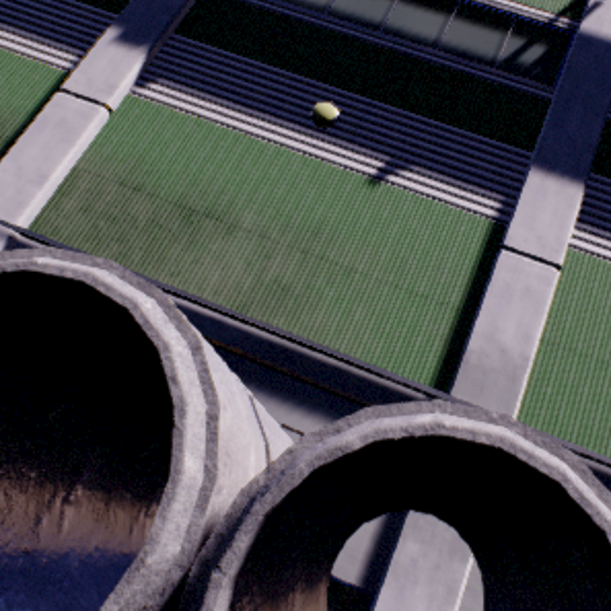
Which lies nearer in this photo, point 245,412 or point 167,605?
point 167,605

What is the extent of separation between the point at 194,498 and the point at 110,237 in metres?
8.44

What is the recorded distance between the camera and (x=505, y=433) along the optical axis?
116 inches

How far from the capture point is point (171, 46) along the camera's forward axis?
478 inches

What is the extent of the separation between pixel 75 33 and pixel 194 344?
36.6 ft

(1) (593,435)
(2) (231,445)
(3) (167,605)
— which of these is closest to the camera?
(3) (167,605)

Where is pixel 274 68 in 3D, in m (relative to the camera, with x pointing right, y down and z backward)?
(-0.54, -4.32, -11.73)

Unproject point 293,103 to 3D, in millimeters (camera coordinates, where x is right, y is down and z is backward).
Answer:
(-192, -3583, -11424)

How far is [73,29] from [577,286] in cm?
1016

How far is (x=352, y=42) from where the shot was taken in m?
11.8

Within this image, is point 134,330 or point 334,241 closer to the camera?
point 134,330

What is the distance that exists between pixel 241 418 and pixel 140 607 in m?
1.02

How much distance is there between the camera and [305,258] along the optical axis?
10406 mm

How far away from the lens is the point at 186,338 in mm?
3378

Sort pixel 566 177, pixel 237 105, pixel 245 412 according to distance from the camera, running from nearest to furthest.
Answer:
pixel 245 412
pixel 566 177
pixel 237 105

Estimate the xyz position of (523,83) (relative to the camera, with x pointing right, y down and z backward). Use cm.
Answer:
(393, -402, -1103)

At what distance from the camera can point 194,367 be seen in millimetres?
3318

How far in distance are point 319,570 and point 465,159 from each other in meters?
6.82

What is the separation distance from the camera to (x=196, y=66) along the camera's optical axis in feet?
39.2

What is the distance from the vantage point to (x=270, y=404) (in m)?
9.72

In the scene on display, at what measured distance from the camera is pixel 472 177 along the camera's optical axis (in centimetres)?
1052

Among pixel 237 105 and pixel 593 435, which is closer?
pixel 593 435

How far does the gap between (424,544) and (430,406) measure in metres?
6.16
